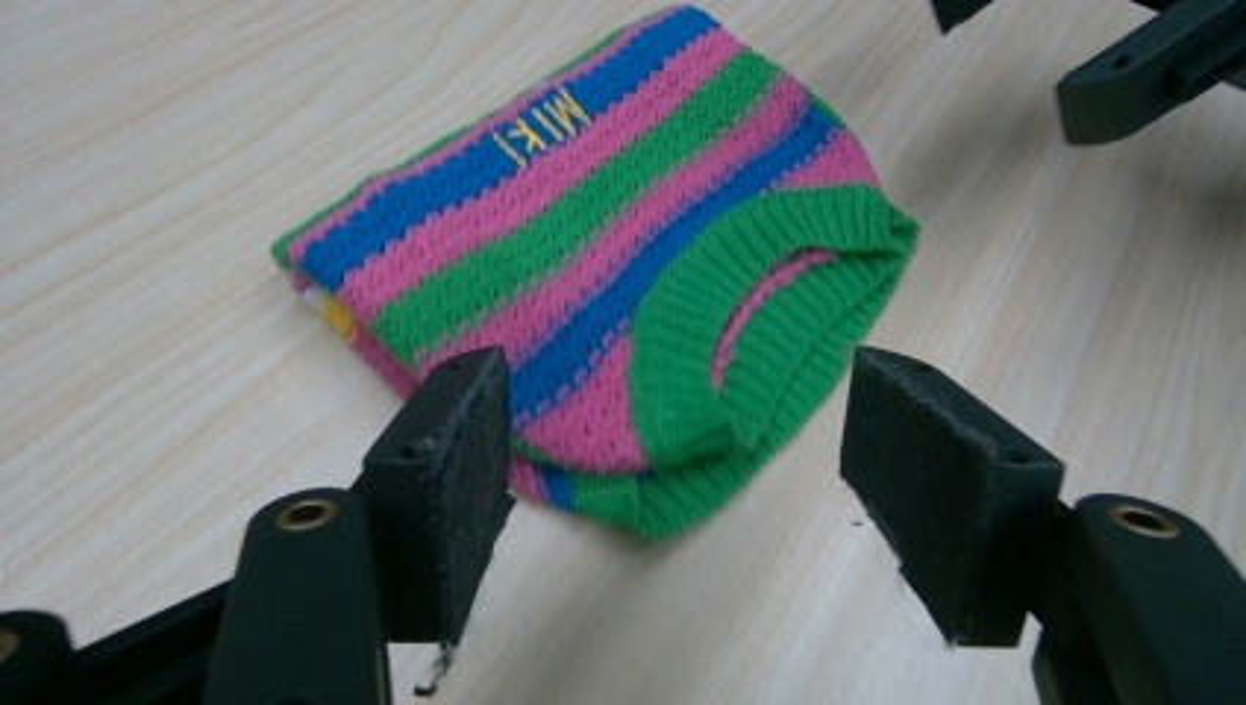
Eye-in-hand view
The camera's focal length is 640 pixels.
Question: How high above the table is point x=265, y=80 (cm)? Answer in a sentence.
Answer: It's 0.0 centimeters up.

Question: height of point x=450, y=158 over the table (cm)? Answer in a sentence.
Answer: It's 2.5 centimeters up.

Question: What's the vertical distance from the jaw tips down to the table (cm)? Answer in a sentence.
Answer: The drop is 5.8 centimeters.

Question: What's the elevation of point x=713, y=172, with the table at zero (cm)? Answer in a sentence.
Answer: It's 1.7 centimeters up.

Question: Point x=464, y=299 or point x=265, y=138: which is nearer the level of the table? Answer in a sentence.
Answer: Point x=265, y=138 is lower.

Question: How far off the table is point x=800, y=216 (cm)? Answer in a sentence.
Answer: It's 1.7 centimeters up.

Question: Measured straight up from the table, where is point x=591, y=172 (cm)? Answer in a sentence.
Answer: Its height is 1.9 centimeters.

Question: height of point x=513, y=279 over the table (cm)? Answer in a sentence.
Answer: It's 1.9 centimeters up.

